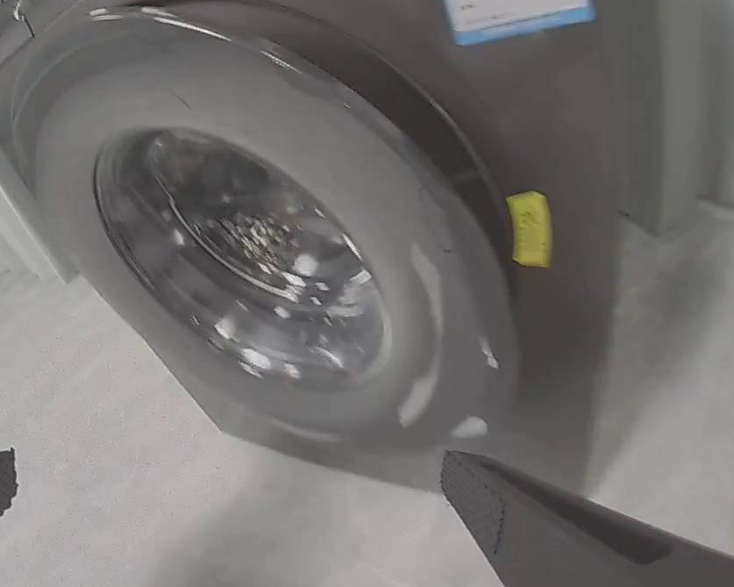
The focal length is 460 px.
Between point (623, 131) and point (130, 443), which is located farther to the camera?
point (130, 443)

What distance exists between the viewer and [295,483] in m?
0.73

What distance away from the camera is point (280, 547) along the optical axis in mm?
656

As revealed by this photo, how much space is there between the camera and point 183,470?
79.2cm

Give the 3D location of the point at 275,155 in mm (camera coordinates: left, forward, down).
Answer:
(45, 227, -71)

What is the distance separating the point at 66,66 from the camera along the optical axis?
23.3cm

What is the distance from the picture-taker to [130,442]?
2.838 ft

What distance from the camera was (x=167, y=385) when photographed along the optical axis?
3.165 feet

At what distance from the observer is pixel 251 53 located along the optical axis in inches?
6.93

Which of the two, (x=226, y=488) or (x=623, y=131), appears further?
(x=226, y=488)

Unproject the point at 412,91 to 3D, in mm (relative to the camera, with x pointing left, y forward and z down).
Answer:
(-29, 238, -107)

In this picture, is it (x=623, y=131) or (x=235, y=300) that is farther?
(x=235, y=300)

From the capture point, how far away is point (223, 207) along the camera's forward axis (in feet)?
1.52

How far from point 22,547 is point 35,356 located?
0.70 meters

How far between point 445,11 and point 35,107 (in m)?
0.31

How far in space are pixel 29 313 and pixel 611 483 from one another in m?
1.79

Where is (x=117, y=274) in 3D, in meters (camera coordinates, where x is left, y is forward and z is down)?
(0.267, 0.447, -0.016)

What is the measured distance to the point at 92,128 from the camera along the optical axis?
0.29 m

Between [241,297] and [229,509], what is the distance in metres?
0.42

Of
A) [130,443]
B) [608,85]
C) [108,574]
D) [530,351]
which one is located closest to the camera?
[608,85]

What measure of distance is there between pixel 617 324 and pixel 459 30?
0.22m

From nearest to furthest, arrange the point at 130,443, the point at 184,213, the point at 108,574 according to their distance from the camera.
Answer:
the point at 184,213, the point at 108,574, the point at 130,443

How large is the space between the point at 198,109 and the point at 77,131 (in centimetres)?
15.6
